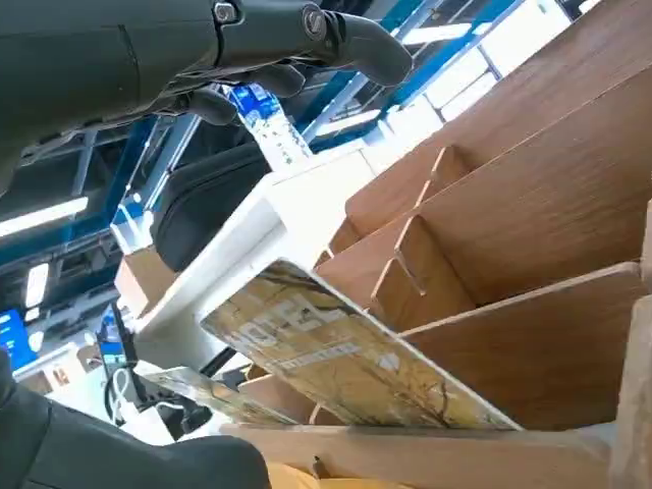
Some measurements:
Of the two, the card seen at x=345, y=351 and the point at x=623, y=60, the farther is the point at x=623, y=60.
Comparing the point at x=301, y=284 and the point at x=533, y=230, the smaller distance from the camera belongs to the point at x=301, y=284.
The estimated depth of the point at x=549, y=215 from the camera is one hundred sixty-two millimetres.
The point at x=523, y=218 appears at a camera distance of one hundred sixty-nine millimetres.
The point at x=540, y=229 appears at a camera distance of one hundred sixty-seven millimetres.
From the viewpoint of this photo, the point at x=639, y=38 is one hundred sixty-three millimetres away.
